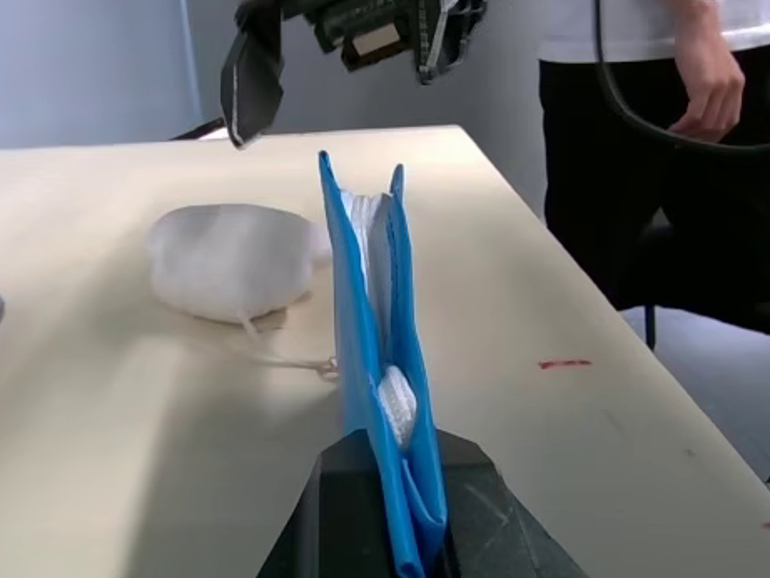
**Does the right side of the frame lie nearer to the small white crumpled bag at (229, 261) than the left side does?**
No.

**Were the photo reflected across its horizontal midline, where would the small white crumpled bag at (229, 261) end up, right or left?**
Left.

